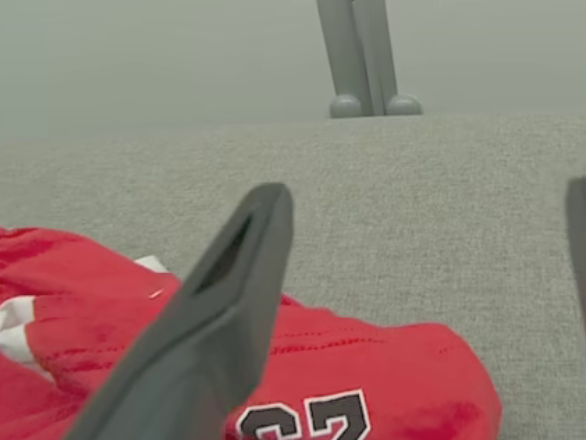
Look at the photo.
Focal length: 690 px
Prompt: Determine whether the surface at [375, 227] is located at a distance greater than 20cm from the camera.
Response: Yes

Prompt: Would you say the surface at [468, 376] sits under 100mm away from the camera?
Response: No

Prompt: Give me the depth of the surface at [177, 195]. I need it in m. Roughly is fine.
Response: 0.42m

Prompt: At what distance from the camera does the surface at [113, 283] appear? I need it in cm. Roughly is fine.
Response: 30cm

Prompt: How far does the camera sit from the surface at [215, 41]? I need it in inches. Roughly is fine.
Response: 31in

